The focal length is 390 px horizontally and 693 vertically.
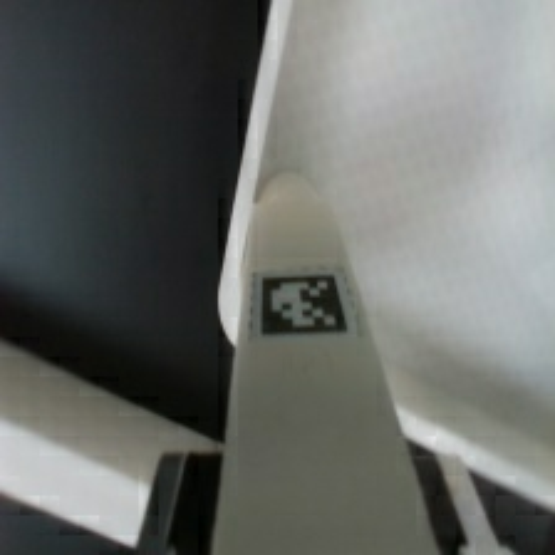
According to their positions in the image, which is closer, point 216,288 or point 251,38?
point 251,38

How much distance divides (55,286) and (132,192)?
4.6 cm

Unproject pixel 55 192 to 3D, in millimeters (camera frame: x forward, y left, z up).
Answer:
(174, 100, 20)

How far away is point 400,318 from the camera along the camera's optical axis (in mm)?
186

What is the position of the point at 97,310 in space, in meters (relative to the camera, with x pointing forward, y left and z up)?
(0.185, 0.087, -0.010)

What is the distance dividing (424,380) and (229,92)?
0.396ft

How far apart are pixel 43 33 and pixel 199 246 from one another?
7.9cm

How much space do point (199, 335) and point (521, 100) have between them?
0.506ft

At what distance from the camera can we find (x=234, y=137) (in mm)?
170

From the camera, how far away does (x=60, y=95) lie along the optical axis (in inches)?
6.53

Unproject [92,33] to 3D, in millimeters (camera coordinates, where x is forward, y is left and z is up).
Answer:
(161, 77, 55)

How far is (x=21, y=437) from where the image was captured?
0.540 feet

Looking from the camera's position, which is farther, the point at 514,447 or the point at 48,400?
the point at 514,447

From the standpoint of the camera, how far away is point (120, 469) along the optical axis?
6.69 inches

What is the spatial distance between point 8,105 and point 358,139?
14.9cm

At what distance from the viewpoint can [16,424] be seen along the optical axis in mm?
164

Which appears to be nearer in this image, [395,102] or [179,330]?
[395,102]

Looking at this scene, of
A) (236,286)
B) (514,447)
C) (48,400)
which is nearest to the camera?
(236,286)

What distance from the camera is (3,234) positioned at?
17.7 centimetres

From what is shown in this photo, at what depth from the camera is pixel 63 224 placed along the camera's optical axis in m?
0.177

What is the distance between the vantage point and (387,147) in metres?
0.170

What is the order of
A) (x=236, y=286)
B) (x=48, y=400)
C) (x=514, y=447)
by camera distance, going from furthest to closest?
1. (x=514, y=447)
2. (x=48, y=400)
3. (x=236, y=286)

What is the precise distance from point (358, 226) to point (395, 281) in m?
0.024
